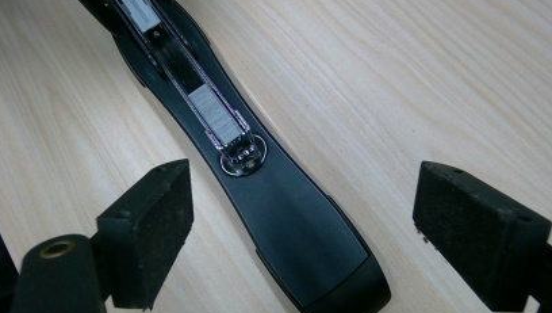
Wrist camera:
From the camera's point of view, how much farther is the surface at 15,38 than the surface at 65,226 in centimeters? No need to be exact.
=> Approximately 4 centimeters
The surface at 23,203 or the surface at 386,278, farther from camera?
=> The surface at 23,203
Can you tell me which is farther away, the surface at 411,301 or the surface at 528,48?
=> The surface at 528,48
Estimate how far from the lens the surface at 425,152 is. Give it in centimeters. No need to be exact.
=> Approximately 18 centimeters
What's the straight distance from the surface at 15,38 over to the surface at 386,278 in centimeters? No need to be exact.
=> Approximately 30 centimeters
